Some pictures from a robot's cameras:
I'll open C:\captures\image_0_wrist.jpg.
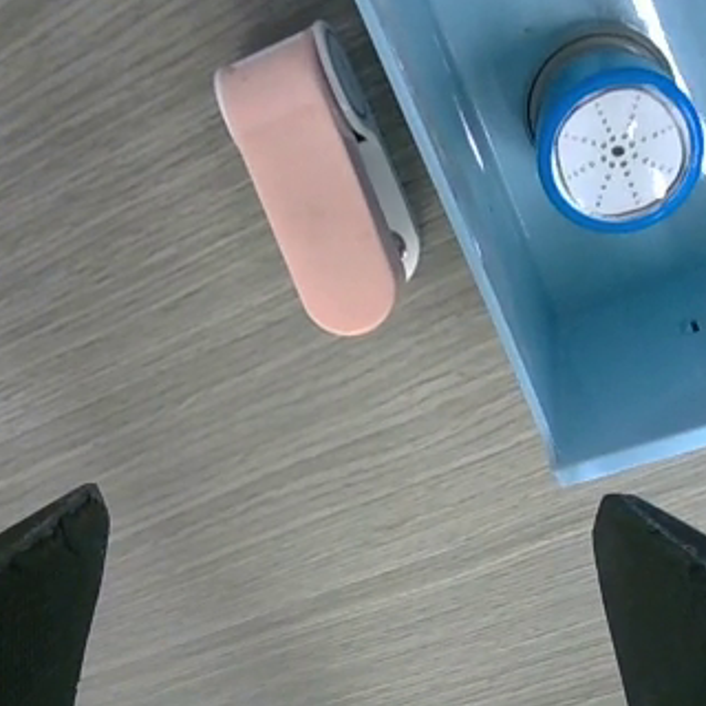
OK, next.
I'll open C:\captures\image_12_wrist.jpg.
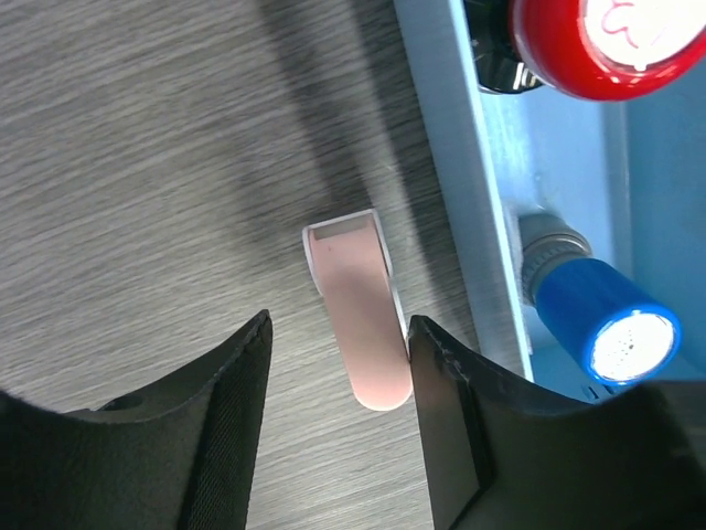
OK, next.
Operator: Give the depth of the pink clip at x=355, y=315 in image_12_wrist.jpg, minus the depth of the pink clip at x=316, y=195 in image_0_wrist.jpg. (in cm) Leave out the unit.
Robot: -4.3
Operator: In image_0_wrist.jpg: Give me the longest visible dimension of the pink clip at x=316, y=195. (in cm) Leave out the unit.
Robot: 6.3
